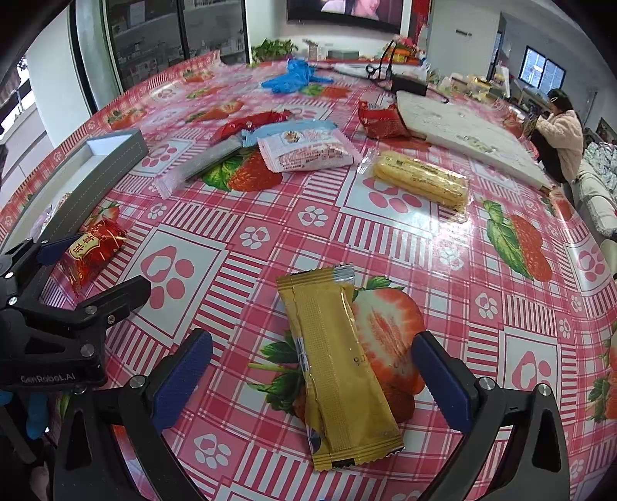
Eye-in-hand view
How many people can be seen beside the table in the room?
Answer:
One person
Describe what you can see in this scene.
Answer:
A table covered with a red and white cloth, printed with strawberries and paw prints, holds several wrapped items and a shallow grey-edged tray. Black gripper fingers with blue pads reach in at the bottom, and another black gripper is at the left. In the background there is a screen on the wall, and a person with dark hair is by the far right side of the table.
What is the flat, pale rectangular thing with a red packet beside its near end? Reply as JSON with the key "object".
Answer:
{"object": "white board"}
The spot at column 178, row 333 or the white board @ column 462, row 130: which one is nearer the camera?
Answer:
The spot at column 178, row 333 is closest.
